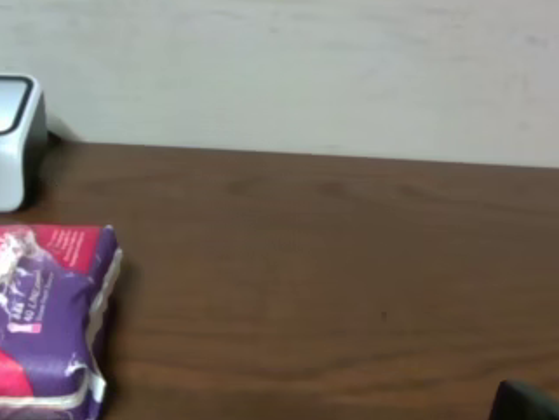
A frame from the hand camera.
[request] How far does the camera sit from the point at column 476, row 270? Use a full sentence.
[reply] The estimated depth of the point at column 476, row 270 from the camera is 44.3cm.
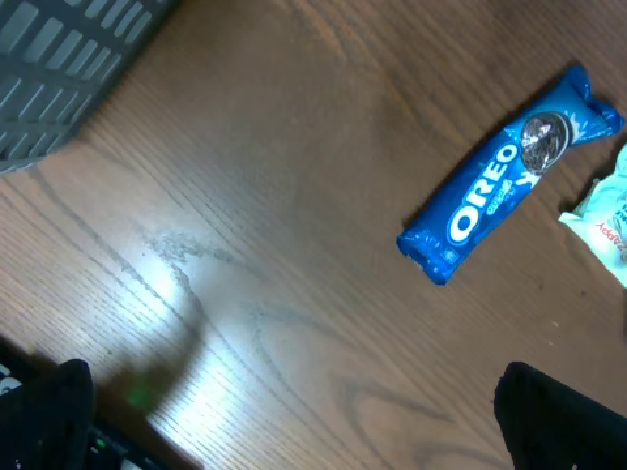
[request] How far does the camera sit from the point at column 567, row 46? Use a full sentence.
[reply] The estimated depth of the point at column 567, row 46 from the camera is 35.2cm.
